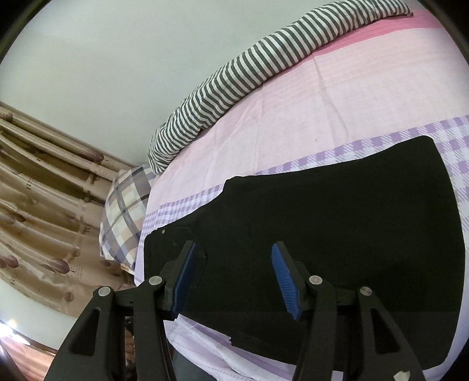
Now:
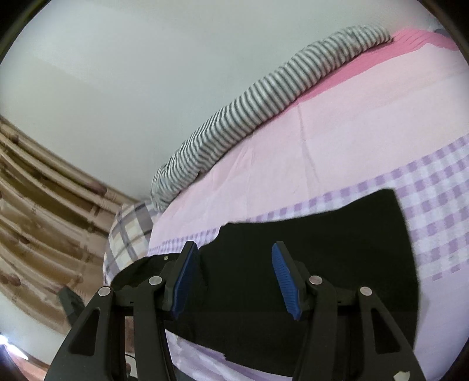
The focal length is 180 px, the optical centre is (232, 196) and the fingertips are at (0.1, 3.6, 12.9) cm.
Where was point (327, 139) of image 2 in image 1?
[350, 88]
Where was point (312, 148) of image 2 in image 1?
[334, 97]
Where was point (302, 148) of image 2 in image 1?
[323, 97]
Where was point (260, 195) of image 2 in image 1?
[273, 146]
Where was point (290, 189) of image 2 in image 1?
[310, 138]
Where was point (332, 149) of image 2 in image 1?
[357, 98]
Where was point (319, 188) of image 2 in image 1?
[346, 136]
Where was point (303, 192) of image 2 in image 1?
[327, 141]
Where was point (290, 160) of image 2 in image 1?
[308, 109]
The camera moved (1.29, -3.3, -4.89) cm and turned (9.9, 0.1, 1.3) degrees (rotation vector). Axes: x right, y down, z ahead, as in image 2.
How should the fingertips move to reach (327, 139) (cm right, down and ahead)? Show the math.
In image 1: (350, 88)
Lens distortion: too large to triangulate
Depth by eye ~ 26.5 cm
Right of the camera ~ 16.2 cm
Down from the camera ~ -9.8 cm
Offset = (right, down, depth) - fingertips = (16.2, -9.8, 26.5) - (0.1, 3.6, 12.9) = (16.1, -13.4, 13.6) cm
Between the fingers? no
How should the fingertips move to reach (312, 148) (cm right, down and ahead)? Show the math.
In image 1: (334, 97)
Lens distortion: too large to triangulate
Depth by eye ~ 28.4 cm
Right of the camera ~ 14.0 cm
Down from the camera ~ -8.4 cm
Offset = (right, down, depth) - fingertips = (14.0, -8.4, 28.4) - (0.1, 3.6, 12.9) = (13.9, -12.0, 15.5) cm
Between the fingers? no
